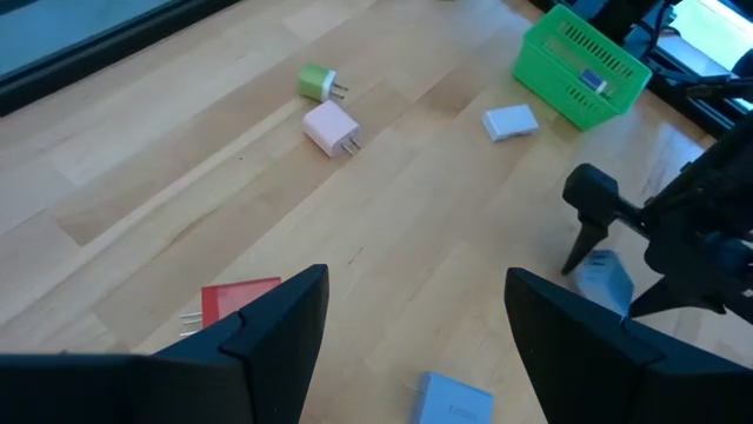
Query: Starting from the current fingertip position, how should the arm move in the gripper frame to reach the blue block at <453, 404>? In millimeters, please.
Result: right: 47, down: 184, forward: 132
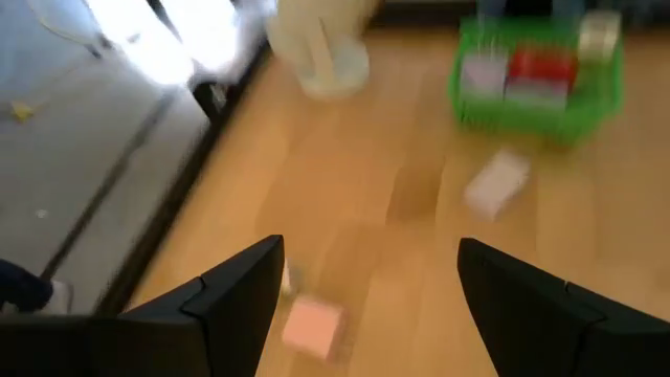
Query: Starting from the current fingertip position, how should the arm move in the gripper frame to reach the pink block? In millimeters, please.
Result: left: 32, down: 149, forward: 131
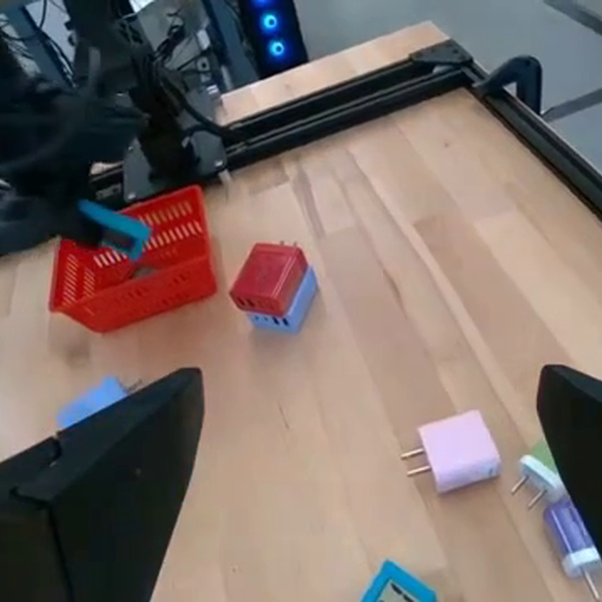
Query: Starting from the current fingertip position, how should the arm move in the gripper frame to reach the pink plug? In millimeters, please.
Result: right: 75, down: 160, forward: 196
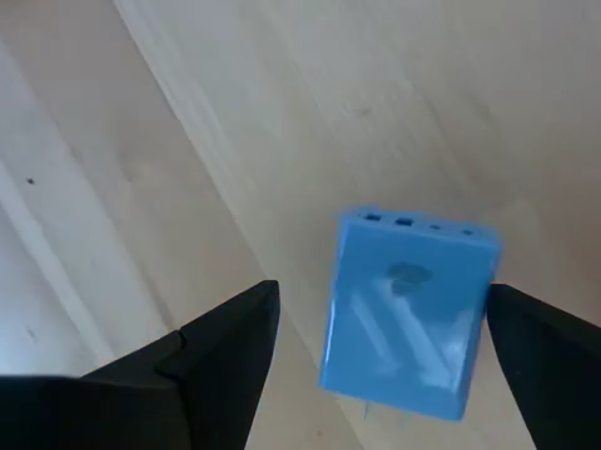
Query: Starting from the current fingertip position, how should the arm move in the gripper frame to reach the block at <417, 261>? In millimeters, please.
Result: right: 9, up: 12, back: 2
